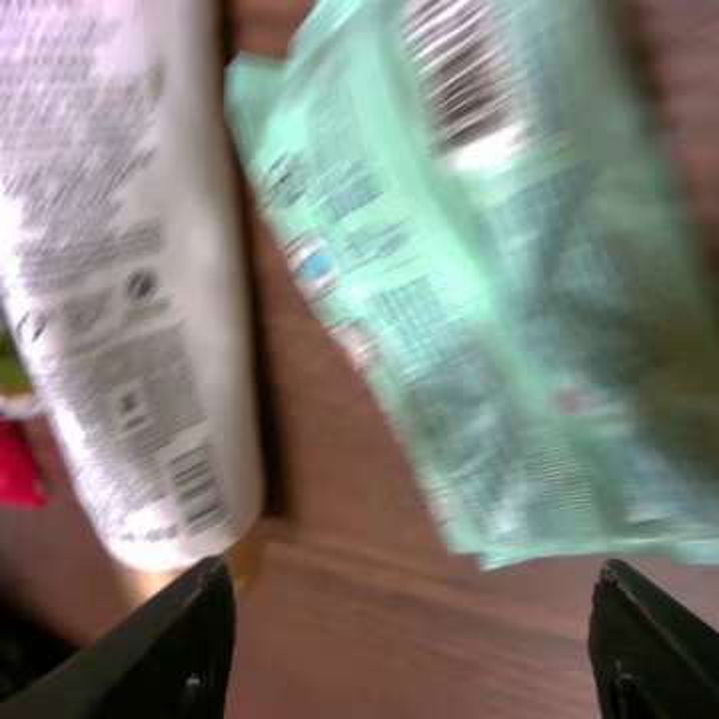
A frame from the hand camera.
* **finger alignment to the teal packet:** 0.007 meters right, 0.058 meters up
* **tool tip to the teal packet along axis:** 0.041 meters
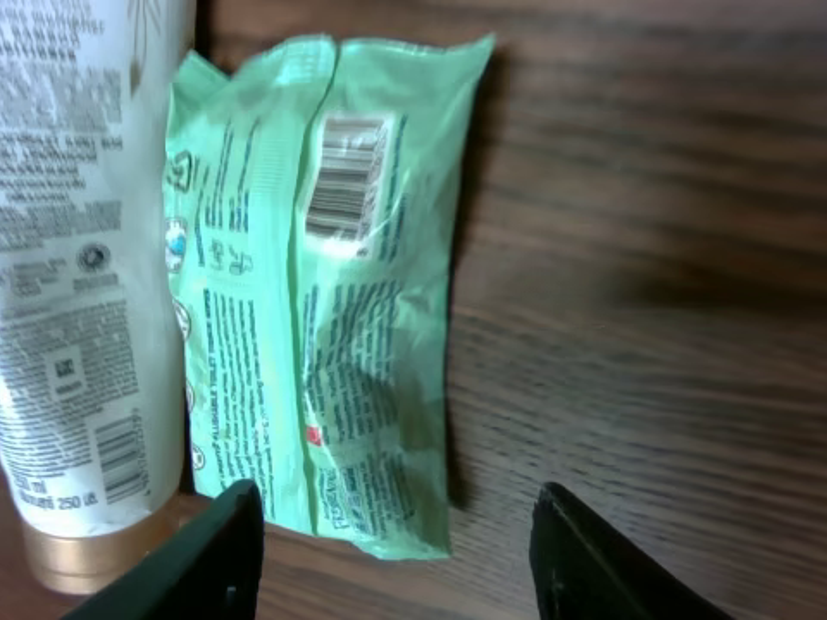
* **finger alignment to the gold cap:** 0.097 meters left, 0.070 meters down
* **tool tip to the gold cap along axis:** 0.048 meters
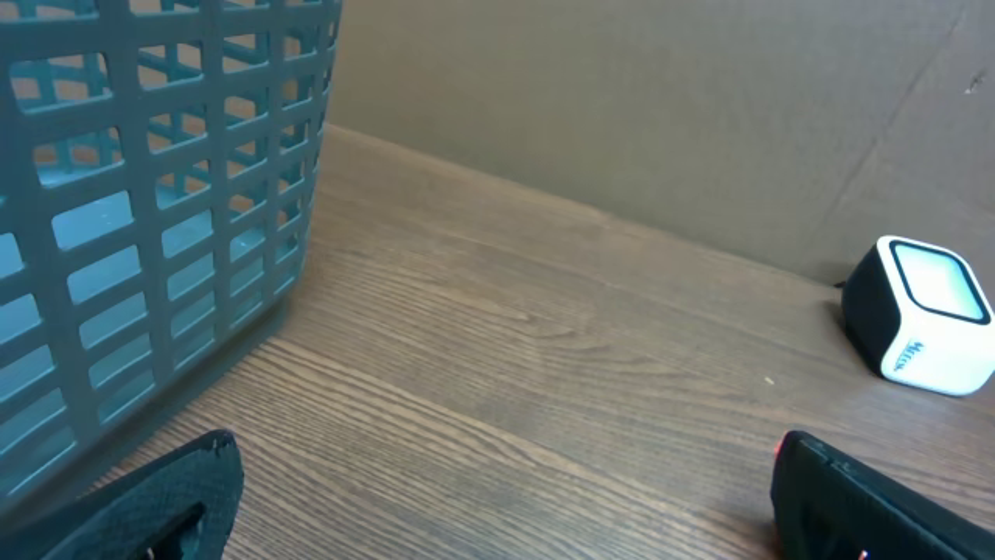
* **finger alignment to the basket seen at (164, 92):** 0.115 meters left, 0.055 meters up
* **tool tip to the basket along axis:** 0.112 meters
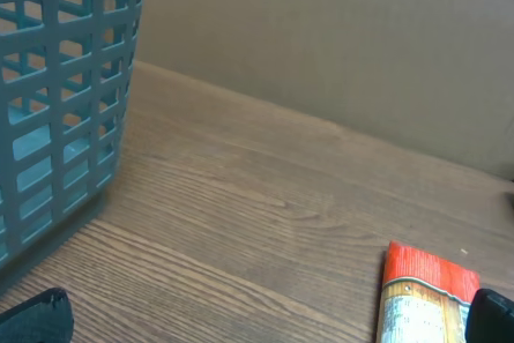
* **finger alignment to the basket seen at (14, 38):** 0.115 meters left, 0.054 meters up
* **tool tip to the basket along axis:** 0.112 meters
